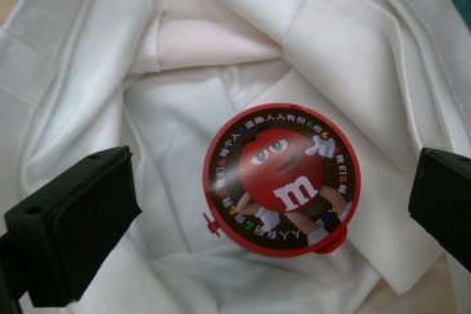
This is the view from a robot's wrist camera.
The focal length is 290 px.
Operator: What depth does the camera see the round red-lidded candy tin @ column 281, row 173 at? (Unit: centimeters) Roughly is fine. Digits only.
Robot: 11
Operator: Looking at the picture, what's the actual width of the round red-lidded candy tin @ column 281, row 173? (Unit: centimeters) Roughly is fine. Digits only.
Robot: 6
